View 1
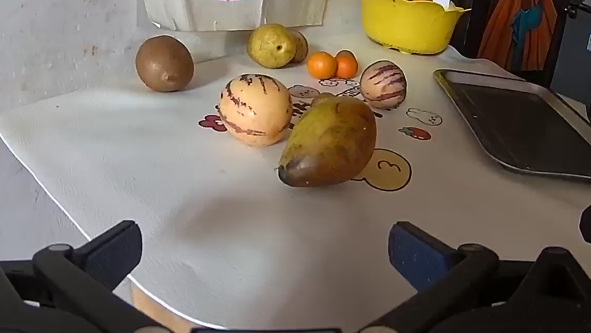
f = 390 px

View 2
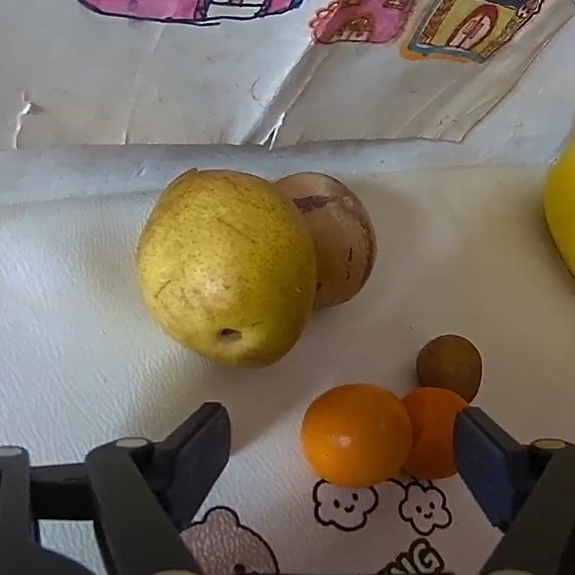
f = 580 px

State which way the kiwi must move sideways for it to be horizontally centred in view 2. left
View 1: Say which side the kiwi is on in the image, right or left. left
